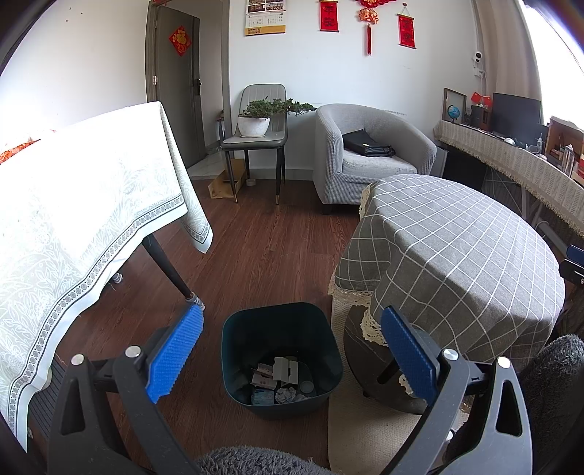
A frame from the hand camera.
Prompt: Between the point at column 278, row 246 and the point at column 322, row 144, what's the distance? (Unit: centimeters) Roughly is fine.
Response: Roughly 59 cm in a straight line.

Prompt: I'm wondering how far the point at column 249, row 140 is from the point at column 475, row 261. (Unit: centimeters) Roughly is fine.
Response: I get 136 cm.

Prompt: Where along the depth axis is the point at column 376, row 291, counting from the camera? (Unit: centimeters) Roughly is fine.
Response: Around 31 cm.

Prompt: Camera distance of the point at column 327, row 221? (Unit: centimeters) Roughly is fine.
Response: Estimated at 130 cm.

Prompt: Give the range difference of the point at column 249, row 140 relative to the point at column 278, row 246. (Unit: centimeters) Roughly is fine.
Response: About 18 cm further away.

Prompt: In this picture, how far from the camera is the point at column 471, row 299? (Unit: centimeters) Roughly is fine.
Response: Approximately 19 cm.

